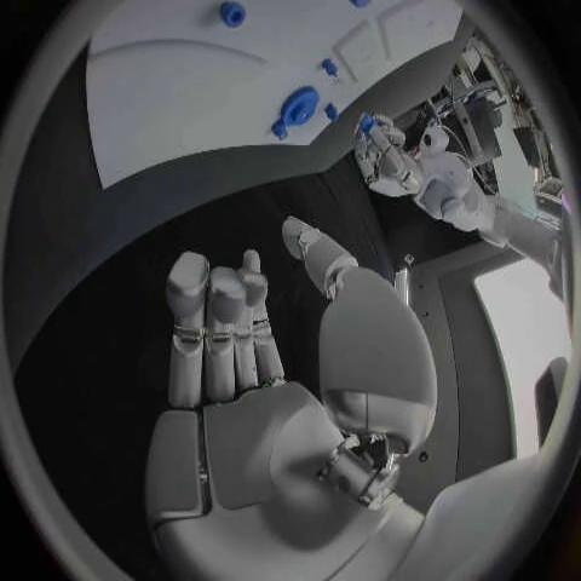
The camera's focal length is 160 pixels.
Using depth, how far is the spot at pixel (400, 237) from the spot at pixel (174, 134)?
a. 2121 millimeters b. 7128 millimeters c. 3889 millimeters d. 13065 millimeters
c
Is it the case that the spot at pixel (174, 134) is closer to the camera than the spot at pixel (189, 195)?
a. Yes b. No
a
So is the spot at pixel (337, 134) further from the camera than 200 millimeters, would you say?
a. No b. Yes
b
